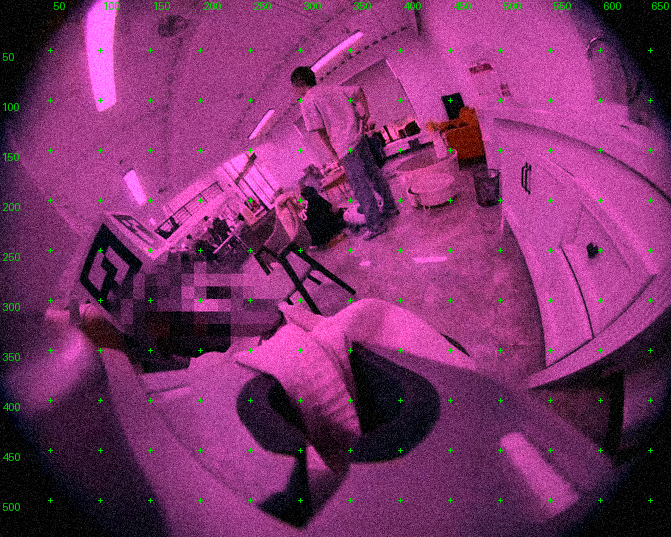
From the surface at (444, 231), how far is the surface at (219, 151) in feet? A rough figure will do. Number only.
20
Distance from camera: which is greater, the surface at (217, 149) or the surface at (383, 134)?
surface at (383, 134)
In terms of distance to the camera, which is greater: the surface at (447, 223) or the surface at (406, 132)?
surface at (406, 132)
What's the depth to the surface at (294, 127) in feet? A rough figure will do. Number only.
14
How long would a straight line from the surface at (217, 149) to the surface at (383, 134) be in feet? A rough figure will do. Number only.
16
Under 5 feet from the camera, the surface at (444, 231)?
yes
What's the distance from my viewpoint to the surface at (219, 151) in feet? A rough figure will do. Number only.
12
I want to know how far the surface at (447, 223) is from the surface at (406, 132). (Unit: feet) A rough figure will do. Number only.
15
